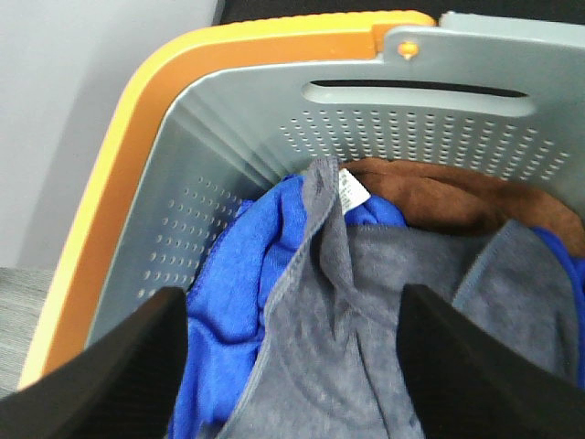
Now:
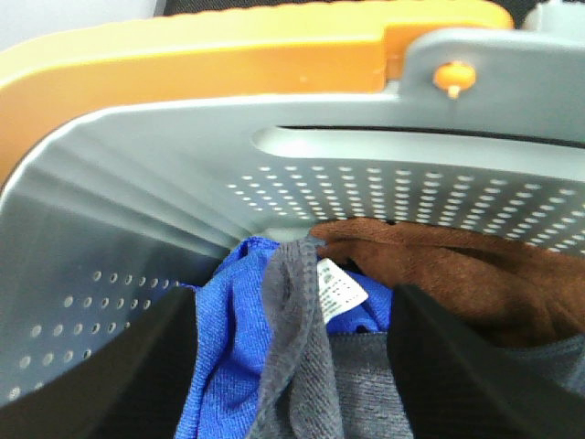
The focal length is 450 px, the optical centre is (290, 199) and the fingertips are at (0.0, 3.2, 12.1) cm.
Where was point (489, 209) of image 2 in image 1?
[452, 144]
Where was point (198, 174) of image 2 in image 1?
[264, 117]
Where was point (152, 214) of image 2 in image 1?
[232, 147]
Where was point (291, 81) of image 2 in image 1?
[324, 53]
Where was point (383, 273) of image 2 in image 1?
[384, 193]
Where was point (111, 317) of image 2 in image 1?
[205, 211]
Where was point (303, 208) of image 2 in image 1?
[329, 149]
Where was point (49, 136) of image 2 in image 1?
[190, 85]
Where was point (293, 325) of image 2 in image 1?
[323, 205]
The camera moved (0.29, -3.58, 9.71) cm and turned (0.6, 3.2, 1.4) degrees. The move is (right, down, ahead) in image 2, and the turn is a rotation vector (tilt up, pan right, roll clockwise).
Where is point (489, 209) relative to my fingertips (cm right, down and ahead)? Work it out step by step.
Match in image 1: (452, 144)
Lens distortion: small
Without the rotation = (452, 144) rotated by (-0.6, -3.2, -1.4) degrees = (423, 146)
Shift in x = 423 - 489 = -66 px
Pixels from centre = 423 - 290 = 133 px
Depth = (focal length · move right - pixels from centre · move ahead) / shift = (450 · 0.29 - 133 · 9.71) / (-66) = (130.5 - 1291.43) / (-66) = -1160.93 / (-66) = 17.6 cm
Right of the camera = (x - centre x) · depth / focal length = (489 - 290) · 17.6 / 450 = 7.8 cm
Down from the camera = (y - centre y) · depth / focal length = (209 - 199) · 17.6 / 450 = 0.4 cm
Offset = (right, down, depth) - fingertips = (7.8, 0.4, 17.6) - (0.0, 3.2, 12.1) = (7.8, -2.8, 5.5) cm
Would closing now pinch that exact spot? no
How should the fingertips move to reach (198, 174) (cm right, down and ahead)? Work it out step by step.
Match in image 1: (264, 117)
Lens distortion: small
Without the rotation = (264, 117) rotated by (-0.6, -3.2, -1.4) degrees = (237, 122)
Shift in y = 122 - 174 = -52 px
Pixels from centre = 122 - 199 = -77 px
Depth = (focal length · move down - pixels from centre · move ahead) / shift = (450 · (-3.58) - (-77) · 9.71) / (-52) = (-1611 - (-747.67)) / (-52) = -863.33 / (-52) = 16.6 cm
Right of the camera = (x - centre x) · depth / focal length = (198 - 290) · 16.6 / 450 = -3.4 cm
Down from the camera = (y - centre y) · depth / focal length = (174 - 199) · 16.6 / 450 = -0.9 cm
Offset = (right, down, depth) - fingertips = (-3.4, -0.9, 16.6) - (0.0, 3.2, 12.1) = (-3.4, -4.1, 4.5) cm
Would closing now pinch that exact spot? no
